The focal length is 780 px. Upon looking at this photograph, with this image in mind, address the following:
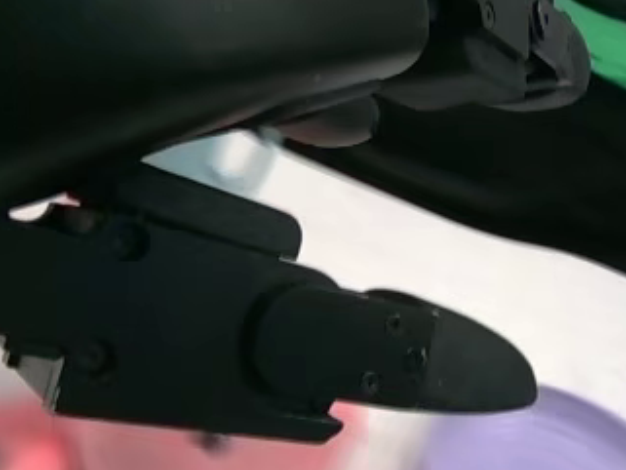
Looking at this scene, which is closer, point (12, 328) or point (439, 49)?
point (12, 328)

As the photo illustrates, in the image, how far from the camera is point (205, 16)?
0.072 m

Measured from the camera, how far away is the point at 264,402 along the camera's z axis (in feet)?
0.348

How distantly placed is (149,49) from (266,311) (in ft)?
0.142

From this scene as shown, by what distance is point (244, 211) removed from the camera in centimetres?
10.8

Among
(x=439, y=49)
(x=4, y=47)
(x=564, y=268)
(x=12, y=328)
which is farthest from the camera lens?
(x=564, y=268)

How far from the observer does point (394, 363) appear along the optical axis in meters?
0.117

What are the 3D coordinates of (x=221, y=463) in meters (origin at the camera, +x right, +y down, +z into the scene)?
(-0.040, 0.101, 0.348)

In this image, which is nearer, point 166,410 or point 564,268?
point 166,410

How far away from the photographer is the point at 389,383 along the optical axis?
0.116m

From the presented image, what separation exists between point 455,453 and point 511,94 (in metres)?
0.322

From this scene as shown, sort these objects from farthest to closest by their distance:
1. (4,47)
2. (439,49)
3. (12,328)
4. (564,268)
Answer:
(564,268) > (439,49) > (12,328) > (4,47)

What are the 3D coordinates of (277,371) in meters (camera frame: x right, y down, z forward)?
(-0.004, 0.018, 0.104)

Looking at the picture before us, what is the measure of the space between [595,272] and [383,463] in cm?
35.7

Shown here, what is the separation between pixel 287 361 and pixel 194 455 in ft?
0.844

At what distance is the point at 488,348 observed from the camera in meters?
0.132

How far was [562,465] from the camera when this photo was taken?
0.441m

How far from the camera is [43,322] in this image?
0.088 meters

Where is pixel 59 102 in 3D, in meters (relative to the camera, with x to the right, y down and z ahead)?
(-0.020, -0.011, 0.066)

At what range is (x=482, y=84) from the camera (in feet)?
0.426

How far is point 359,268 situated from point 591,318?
20.8 cm

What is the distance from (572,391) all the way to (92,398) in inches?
18.80
